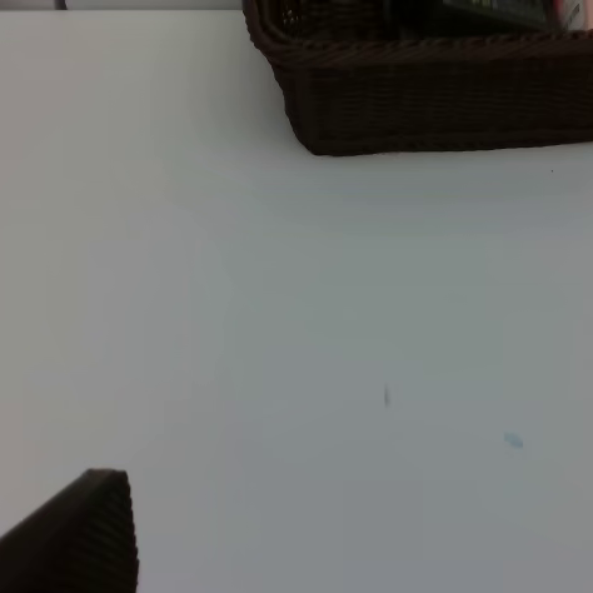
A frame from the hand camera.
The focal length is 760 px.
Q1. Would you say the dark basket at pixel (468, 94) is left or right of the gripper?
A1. right

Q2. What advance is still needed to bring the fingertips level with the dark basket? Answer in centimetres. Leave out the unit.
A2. 40.6

